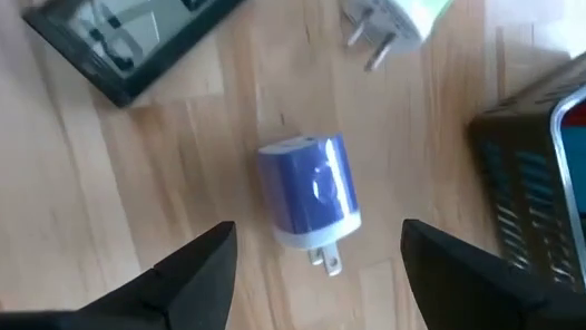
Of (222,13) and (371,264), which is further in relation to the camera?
(371,264)

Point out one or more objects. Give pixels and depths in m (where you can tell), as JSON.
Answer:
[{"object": "blue-lavender plug adapter", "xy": [311, 197], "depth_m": 0.118}, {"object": "black mesh basket", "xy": [553, 183]}, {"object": "small black clock-like display", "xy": [140, 21], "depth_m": 0.110}, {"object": "green-and-white plug", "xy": [406, 2], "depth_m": 0.119}]

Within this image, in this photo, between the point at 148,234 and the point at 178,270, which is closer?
the point at 178,270

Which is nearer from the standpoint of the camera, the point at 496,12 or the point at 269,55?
the point at 269,55

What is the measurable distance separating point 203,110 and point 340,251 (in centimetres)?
8.4

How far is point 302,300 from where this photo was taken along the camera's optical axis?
0.518 feet

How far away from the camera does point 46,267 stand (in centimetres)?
12.1

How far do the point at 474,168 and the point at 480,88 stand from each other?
0.129 feet

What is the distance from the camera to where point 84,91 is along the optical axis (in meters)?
0.12

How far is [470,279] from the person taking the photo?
0.236 feet

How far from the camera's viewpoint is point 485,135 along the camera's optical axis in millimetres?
162

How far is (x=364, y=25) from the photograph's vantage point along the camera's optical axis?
0.448ft

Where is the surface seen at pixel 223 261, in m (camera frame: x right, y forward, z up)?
(-0.017, 0.088, -0.024)

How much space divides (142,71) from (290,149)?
0.05 meters

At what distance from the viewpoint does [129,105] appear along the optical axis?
0.12 meters

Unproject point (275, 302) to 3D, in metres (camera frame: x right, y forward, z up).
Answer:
(-0.007, 0.153, -0.059)

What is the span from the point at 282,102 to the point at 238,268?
2.70 inches

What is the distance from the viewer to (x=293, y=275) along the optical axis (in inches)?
6.08
